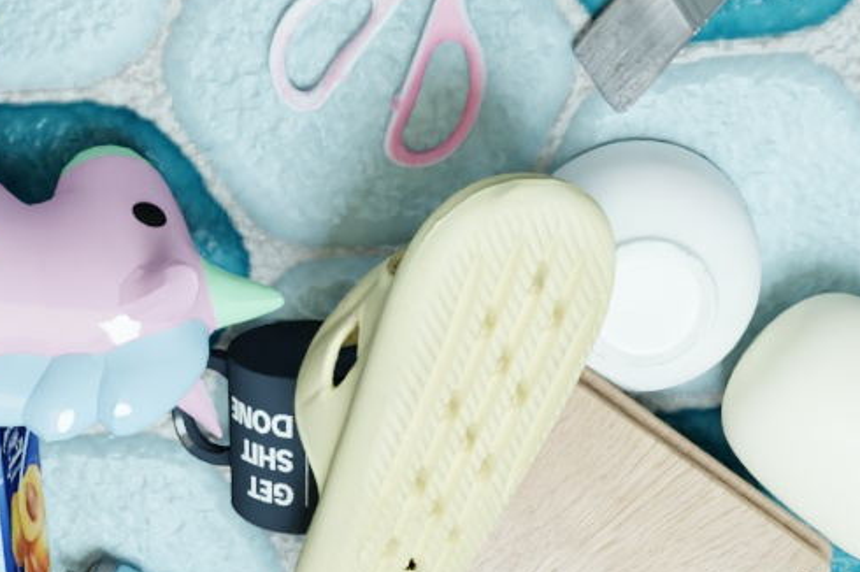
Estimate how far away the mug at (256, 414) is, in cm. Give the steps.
Opposite edges: (277, 320), (277, 533)
Real size ≈ 9.9 cm
Size in the image = 533 - 320 = 213 px
Focal length ≈ 1610 px
Depth = focal length · real size / size in the image = 1610 · 9.9 / 213 = 74.8 cm
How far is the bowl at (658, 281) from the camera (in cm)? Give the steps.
Opposite edges: (654, 139), (654, 392)
Real size ≈ 11.2 cm
Size in the image = 392 - 139 = 253 px
Depth = focal length · real size / size in the image = 1610 · 11.2 / 253 = 71.3 cm
